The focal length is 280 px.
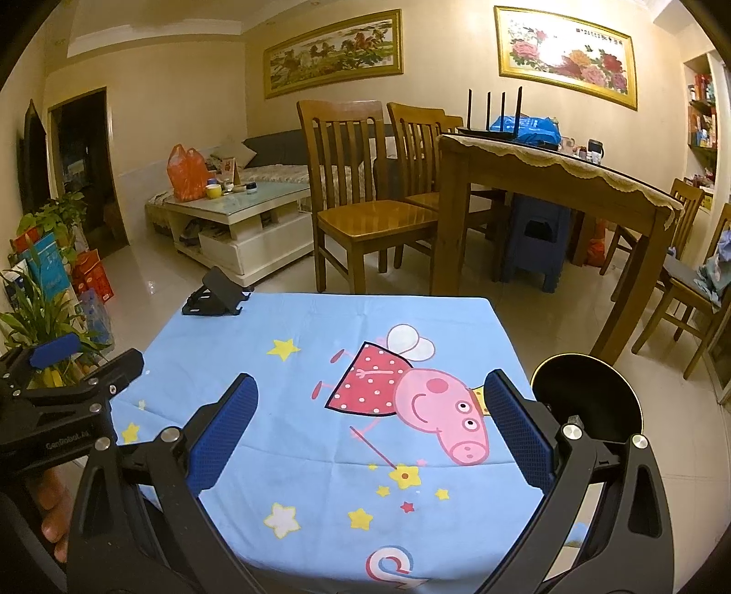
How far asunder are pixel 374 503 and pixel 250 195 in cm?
162.8

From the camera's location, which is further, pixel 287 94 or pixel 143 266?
pixel 287 94

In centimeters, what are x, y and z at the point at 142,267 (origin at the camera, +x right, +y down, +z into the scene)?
(-189.7, -21.6, 177.3)

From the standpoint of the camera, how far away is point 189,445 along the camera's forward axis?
6.0 centimetres

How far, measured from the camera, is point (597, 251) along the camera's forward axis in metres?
1.557

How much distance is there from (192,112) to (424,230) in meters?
3.253

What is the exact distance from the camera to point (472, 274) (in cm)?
155.6

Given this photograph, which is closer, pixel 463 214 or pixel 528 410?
pixel 528 410

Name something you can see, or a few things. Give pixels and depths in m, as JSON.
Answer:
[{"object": "blue cartoon cloth", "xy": [320, 366], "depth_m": 0.387}, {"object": "dining table", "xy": [558, 183], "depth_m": 0.619}, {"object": "orange bag", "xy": [188, 174], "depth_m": 1.509}, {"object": "black folding phone stand", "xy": [215, 299], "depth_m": 0.510}, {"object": "black bin", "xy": [590, 393], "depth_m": 0.376}]

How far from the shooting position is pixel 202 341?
423mm

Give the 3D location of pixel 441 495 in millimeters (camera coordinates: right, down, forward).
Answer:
(71, 204, 224)

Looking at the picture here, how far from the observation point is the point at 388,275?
4.979 ft

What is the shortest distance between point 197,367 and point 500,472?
441 millimetres

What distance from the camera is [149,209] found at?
224.3 cm

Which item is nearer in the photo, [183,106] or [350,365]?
[350,365]

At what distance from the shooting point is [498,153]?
67.4cm

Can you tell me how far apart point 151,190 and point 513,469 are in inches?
139.77

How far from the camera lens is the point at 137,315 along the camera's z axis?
1.236m
